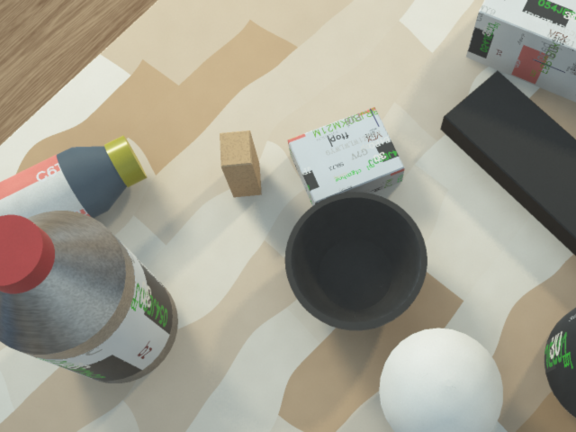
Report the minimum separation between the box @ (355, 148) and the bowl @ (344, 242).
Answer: 8 millimeters
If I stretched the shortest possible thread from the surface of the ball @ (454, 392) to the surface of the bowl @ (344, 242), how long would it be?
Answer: 13 millimeters
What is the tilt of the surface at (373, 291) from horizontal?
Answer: 0 degrees
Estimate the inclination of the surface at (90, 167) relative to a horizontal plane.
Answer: 28 degrees
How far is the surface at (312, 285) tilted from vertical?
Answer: 38 degrees
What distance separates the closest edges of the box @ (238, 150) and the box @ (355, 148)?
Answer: 21 millimeters
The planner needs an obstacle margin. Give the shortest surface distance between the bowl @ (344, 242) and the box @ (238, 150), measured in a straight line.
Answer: 40 millimeters
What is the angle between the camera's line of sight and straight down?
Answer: 20 degrees
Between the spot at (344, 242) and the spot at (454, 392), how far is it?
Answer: 129 millimeters
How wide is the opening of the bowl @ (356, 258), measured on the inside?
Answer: 74 millimeters
